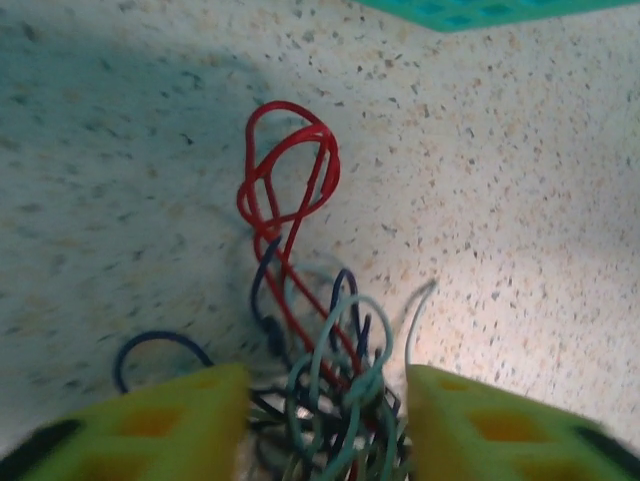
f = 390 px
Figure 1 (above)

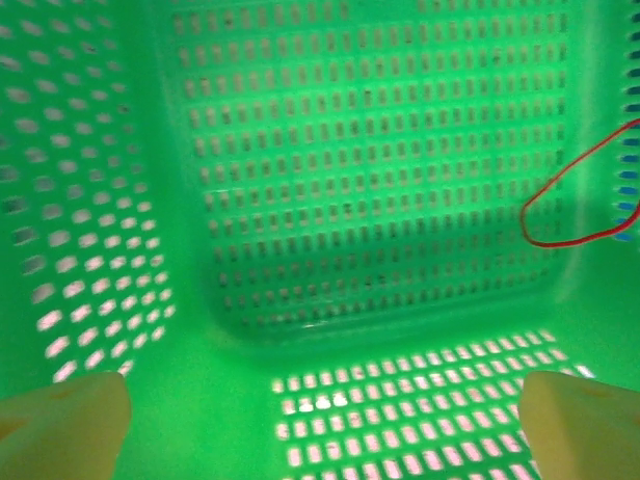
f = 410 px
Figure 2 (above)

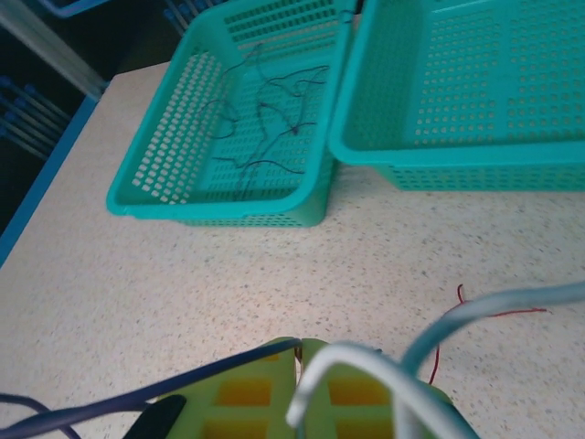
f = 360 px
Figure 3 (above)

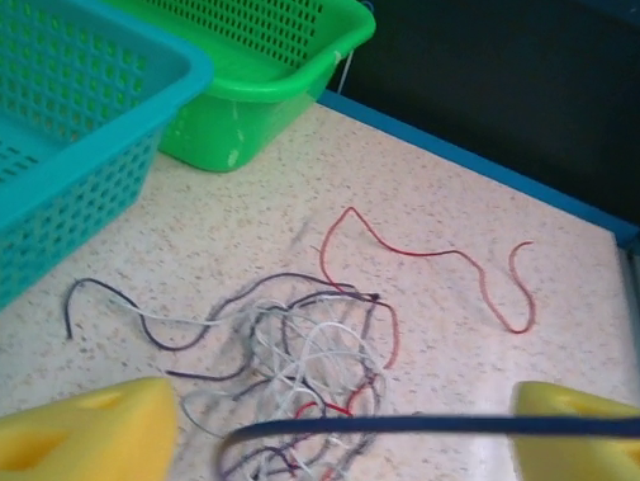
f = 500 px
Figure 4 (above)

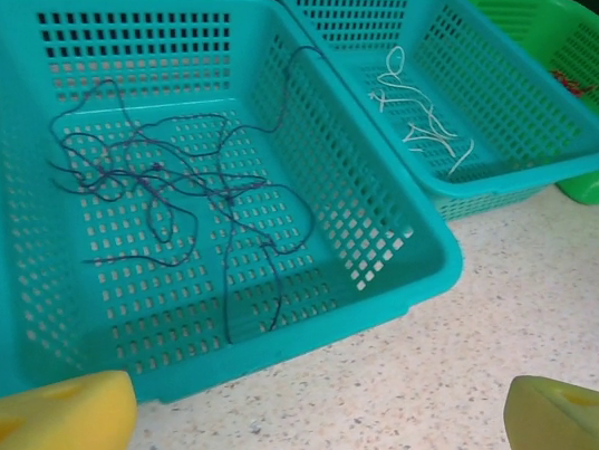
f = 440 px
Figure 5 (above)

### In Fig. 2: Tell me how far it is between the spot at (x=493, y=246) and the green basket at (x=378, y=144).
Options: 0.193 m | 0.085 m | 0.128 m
0.085 m

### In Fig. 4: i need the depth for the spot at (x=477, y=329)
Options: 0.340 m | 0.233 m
0.340 m

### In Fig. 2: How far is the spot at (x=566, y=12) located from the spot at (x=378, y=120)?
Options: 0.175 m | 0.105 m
0.105 m

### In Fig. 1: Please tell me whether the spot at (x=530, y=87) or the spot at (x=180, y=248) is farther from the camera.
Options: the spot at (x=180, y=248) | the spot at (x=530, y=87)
the spot at (x=530, y=87)

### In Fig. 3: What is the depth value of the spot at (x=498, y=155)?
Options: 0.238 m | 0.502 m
0.238 m

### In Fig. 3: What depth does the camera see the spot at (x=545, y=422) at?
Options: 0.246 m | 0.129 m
0.246 m

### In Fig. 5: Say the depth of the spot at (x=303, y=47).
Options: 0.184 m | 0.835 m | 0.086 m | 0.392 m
0.392 m

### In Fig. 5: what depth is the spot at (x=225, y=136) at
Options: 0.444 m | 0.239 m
0.444 m

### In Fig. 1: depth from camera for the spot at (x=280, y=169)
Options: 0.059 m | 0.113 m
0.113 m

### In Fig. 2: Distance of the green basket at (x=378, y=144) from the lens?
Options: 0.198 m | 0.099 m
0.198 m

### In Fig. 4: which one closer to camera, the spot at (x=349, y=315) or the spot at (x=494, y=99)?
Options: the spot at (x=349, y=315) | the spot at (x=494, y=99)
the spot at (x=349, y=315)

